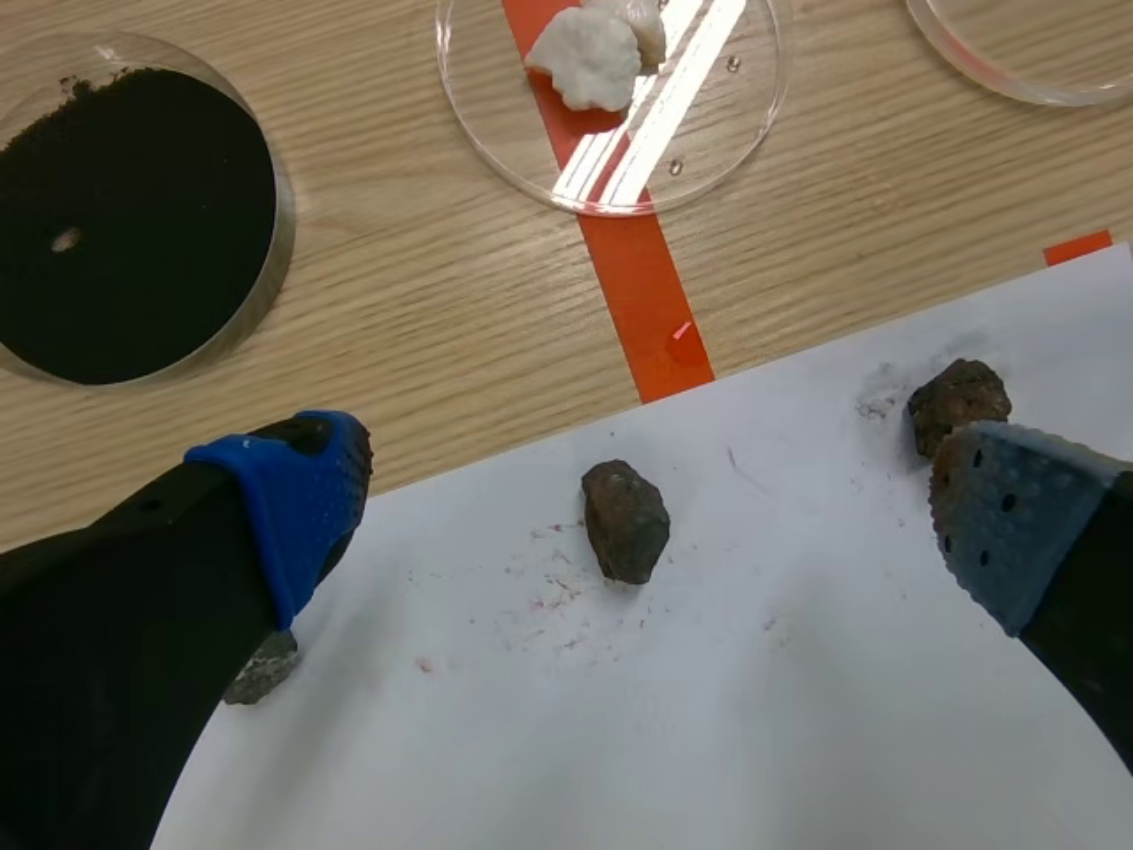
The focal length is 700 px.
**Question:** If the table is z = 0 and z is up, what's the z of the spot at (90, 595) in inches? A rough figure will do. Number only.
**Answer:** 4

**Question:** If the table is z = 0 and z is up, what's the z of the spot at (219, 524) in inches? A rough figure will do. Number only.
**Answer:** 4

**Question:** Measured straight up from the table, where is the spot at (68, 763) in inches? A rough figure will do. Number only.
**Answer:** 4

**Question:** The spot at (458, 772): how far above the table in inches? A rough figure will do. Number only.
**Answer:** 0

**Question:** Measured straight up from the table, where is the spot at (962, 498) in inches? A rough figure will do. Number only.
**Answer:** 3

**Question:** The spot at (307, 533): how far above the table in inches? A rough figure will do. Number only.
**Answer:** 3

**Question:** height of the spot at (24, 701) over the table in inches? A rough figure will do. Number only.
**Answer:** 5

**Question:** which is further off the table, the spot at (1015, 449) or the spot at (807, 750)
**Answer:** spot at (1015, 449)

